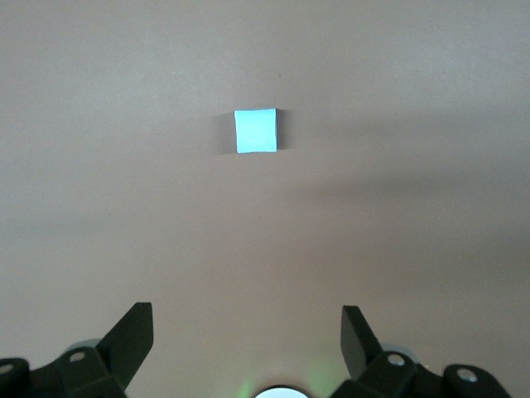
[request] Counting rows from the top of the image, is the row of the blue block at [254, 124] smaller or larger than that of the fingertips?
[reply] Smaller.
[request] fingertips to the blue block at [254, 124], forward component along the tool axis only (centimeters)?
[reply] Approx. 31.0 cm.
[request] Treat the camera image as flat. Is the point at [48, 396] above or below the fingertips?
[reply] Below.
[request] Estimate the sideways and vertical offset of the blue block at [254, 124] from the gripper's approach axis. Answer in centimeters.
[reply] 0.9 cm left, then 14.7 cm up.
